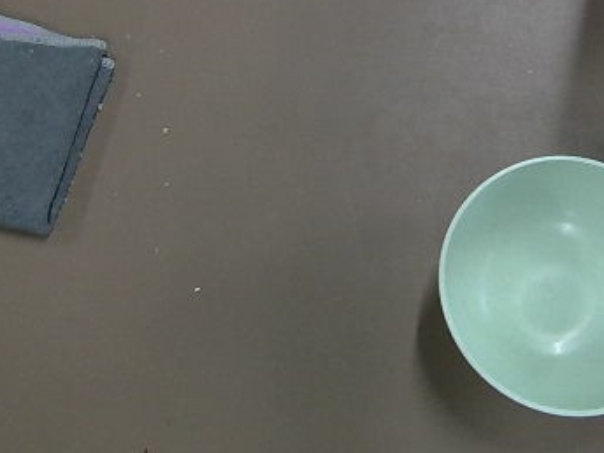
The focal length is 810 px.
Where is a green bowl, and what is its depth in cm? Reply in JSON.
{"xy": [569, 273], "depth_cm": 46.5}
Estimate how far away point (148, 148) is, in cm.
50.2
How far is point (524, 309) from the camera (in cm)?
46.0
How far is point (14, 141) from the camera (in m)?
0.494
